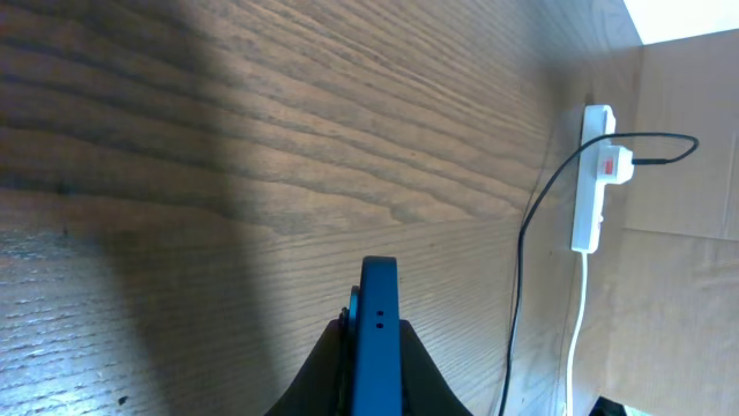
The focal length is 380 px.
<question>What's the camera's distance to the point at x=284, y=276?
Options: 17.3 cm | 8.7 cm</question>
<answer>17.3 cm</answer>
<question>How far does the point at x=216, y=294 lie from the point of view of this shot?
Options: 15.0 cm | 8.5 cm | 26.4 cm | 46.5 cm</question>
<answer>15.0 cm</answer>
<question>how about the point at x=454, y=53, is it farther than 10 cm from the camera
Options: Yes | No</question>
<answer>Yes</answer>
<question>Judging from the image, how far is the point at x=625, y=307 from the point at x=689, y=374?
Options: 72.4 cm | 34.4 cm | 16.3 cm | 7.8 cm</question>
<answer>16.3 cm</answer>
